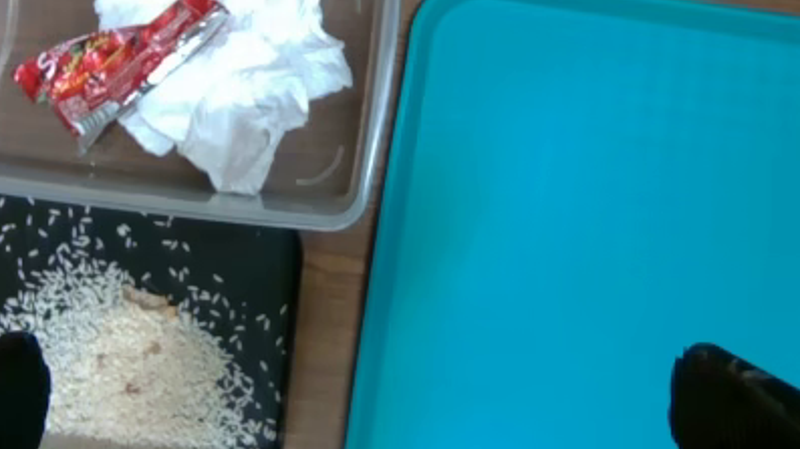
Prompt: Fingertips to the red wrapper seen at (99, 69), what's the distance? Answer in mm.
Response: I'd put it at 360 millimetres.

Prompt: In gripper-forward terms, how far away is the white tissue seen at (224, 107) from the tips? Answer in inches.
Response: 12.0 inches in the pointing direction.

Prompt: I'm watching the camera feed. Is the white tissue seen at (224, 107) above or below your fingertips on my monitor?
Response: In the 2D image, the white tissue seen at (224, 107) is above the fingertips.

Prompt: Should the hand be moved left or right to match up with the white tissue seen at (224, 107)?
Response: Looks like left.

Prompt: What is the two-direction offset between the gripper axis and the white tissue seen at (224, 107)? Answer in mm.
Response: It's 86 millimetres left and 90 millimetres down in the gripper's frame.

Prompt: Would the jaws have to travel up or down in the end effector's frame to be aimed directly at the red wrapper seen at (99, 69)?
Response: In the gripper's frame, the vertical direction toward the red wrapper seen at (99, 69) is down.

